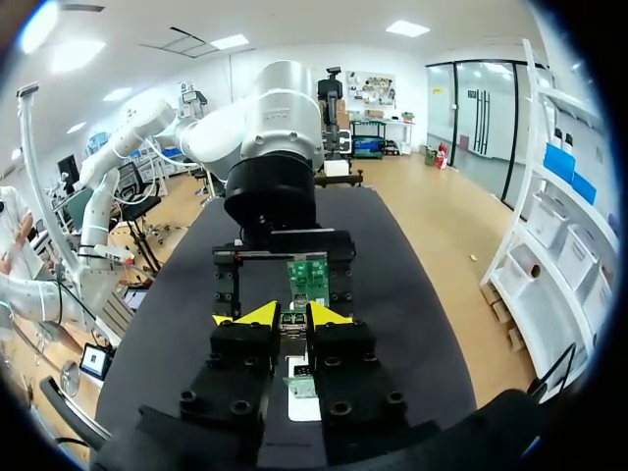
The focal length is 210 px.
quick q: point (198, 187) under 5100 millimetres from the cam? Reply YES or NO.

YES.

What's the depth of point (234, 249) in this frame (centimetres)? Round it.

Close to 20 centimetres.

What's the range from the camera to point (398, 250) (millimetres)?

Roughly 475 millimetres from the viewpoint.

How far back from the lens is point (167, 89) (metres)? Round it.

Approximately 3.02 metres.

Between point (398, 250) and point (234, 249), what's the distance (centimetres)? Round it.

My estimate is 42 centimetres.

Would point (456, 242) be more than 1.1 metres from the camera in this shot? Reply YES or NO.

YES.

